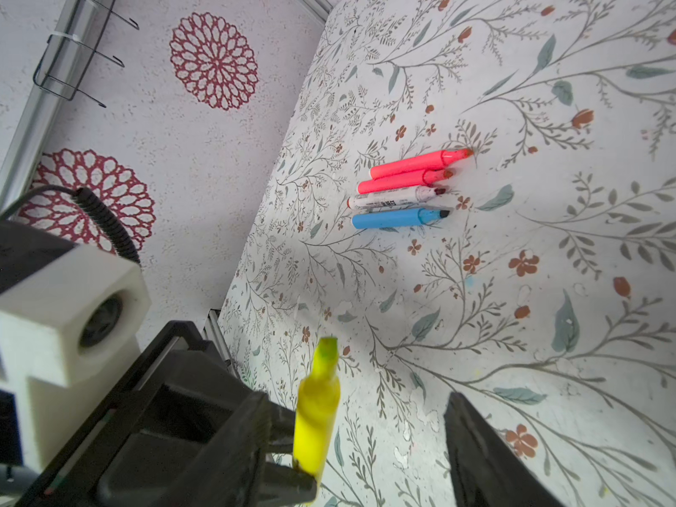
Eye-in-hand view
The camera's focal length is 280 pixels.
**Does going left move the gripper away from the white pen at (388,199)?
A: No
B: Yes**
B

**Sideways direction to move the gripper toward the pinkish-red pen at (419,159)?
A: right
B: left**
A

